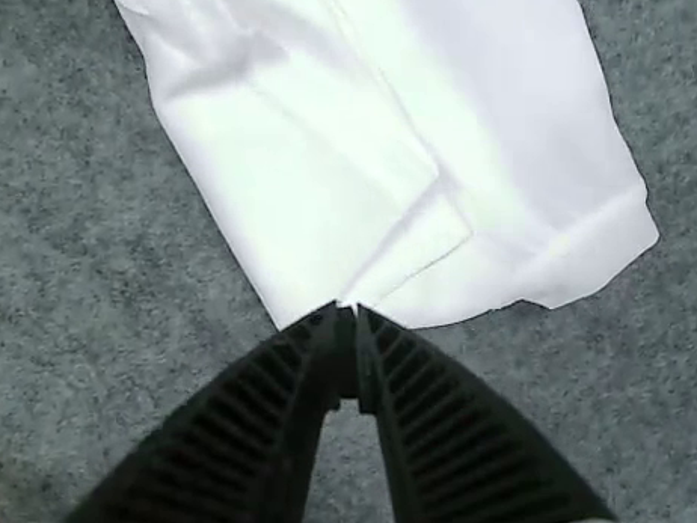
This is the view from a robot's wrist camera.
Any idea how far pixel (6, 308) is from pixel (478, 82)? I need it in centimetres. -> Around 18.3 cm, point to point.
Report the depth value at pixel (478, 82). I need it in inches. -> Estimated at 9.3 in.
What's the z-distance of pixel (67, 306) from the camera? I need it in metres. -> Roughly 0.247 m.
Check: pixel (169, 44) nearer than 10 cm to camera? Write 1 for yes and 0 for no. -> 0
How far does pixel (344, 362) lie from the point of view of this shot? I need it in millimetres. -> 129 mm or so.
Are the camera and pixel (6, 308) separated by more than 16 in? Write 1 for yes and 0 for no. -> 0
